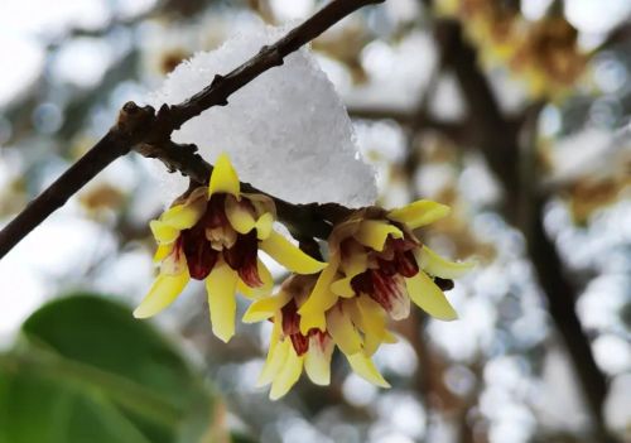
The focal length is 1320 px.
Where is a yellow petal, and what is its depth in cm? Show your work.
Location: (319, 299)
Edges: (306, 333), (337, 255)
Size in pixels = sqrt((337 - 306)^2 + (333 - 255)^2) = 84 px
Physical size: about 1.3 cm
Distance from the camera = focal length * physical size / size in pixels = 1320 * 1.3 / 84 = 20.4 cm
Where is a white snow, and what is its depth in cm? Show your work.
Location: (273, 125)
Edges: (179, 67), (374, 188)
Size in pixels = sqrt((374 - 179)^2 + (188 - 67)^2) = 229 px
Physical size: about 3.8 cm
Distance from the camera = focal length * physical size / size in pixels = 1320 * 3.8 / 229 = 21.9 cm
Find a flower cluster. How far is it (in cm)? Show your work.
Location: (312, 287)
Edges: (158, 251), (453, 309)
Size in pixels = sqrt((453 - 158)^2 + (309 - 251)^2) = 301 px
Physical size: about 4.7 cm
Distance from the camera = focal length * physical size / size in pixels = 1320 * 4.7 / 301 = 20.6 cm
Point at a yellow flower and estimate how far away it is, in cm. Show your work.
Location: (220, 248)
Edges: (136, 316), (273, 202)
Size in pixels = sqrt((273 - 136)^2 + (316 - 202)^2) = 178 px
Physical size: about 2.7 cm
Distance from the camera = focal length * physical size / size in pixels = 1320 * 2.7 / 178 = 20.0 cm
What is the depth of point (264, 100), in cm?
22.0
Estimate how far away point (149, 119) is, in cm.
18.5
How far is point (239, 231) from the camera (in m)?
0.198
